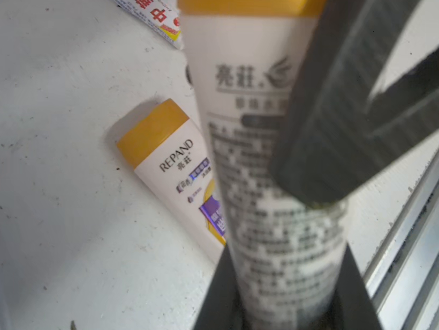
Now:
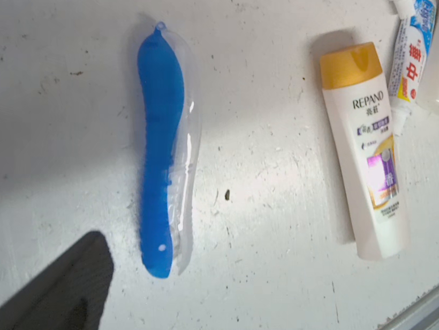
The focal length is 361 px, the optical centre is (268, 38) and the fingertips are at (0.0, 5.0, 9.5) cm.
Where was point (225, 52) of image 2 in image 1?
[14, 195]
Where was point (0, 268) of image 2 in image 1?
out of view
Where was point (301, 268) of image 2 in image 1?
out of view
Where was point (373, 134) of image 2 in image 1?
[195, 182]
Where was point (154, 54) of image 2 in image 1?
out of view
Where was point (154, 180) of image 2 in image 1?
out of view
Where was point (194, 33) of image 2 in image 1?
out of view
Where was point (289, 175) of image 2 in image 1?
[141, 265]
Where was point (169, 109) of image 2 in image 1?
out of view
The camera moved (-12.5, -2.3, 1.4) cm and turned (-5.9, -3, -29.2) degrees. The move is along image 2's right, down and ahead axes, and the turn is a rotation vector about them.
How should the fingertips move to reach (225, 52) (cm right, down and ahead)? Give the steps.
Same point in image 1: (14, 195)
Lens distortion: small
With the camera's turn undone = (14, 195) rotated by (5.9, 3, 29.2) degrees = (13, 20)
Shift in x = 13 − 225 = -212 px
Pixels from centre = 13 − 268 = -255 px
Depth = (focal length × move right − pixels from centre × move ahead) ÷ shift = (361 × (-12.5) − (-255) × 1.4) ÷ (-212) = (-4512.5 − (-357)) ÷ (-212) = -4155.5 ÷ (-212) = 19.6 cm
Right of the camera = (x − centre x) × depth ÷ focal length = (225 − 268) × 19.6 ÷ 361 = -2.3 cm
Down from the camera = (y − centre y) × depth ÷ focal length = (52 − 38) × 19.6 ÷ 361 = 0.8 cm
From the fingertips = (right, down, depth) − fingertips = (-2.3, 0.8, 19.6) − (0.0, 5.0, 9.5) = (-2.3, -4.2, 10.1) cm
Between the fingers? no
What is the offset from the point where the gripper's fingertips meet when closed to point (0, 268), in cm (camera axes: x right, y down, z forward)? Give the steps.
Same point in image 1: out of view, so can't triangulate
Depth by eye ≈ 14.7 cm
Right of the camera ≈ -11.1 cm
Down from the camera ≈ 8.8 cm
From the fingertips = (right, down, depth) − fingertips = (-11.1, 8.8, 14.7) − (0.0, 5.0, 9.5) = (-11.1, 3.8, 5.2) cm
Between the fingers? no
